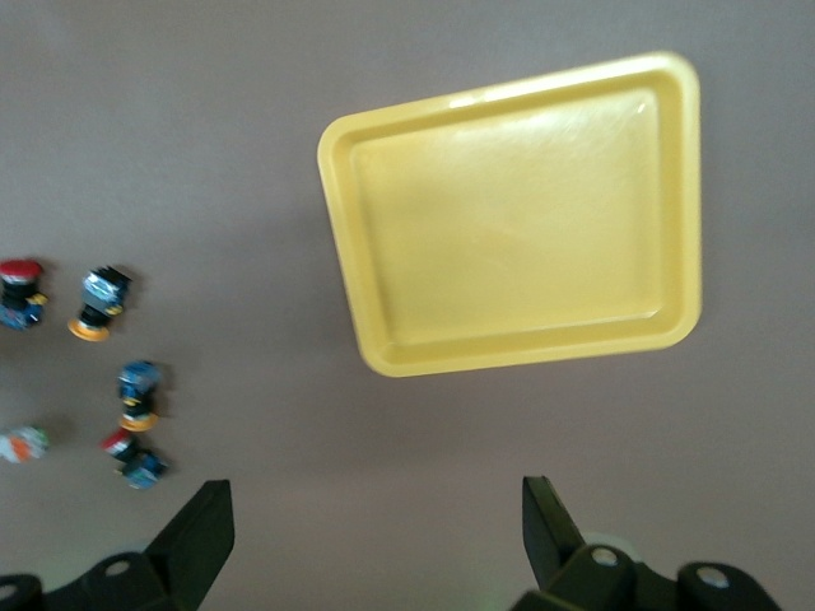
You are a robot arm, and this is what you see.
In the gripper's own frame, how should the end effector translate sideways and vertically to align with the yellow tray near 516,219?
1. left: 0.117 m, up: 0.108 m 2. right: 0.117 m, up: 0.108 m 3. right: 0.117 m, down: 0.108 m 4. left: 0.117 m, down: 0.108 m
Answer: 2
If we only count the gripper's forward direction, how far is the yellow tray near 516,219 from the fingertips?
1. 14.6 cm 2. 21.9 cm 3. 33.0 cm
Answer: 3
